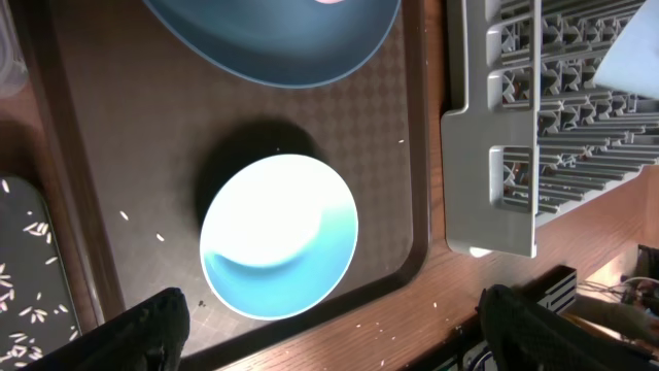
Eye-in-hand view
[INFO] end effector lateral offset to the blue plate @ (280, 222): left 1.7 in
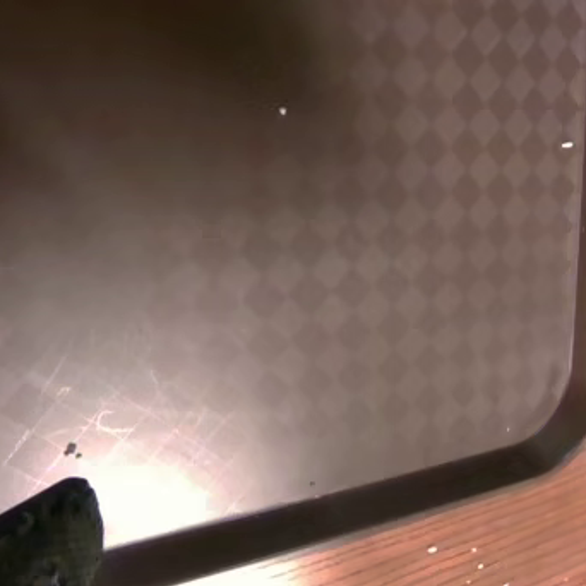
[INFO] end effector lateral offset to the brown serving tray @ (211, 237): left 1.8 in
